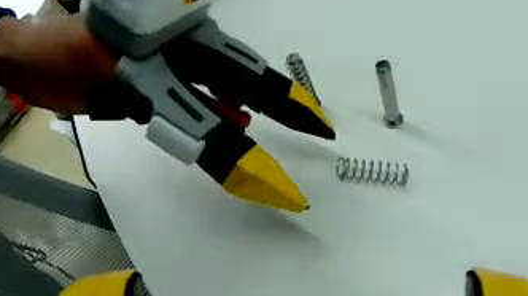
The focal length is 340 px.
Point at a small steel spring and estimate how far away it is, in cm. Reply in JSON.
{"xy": [353, 169], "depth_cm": 24.5}
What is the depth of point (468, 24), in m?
0.328
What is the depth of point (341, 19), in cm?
41.3
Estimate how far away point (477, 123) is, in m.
0.238
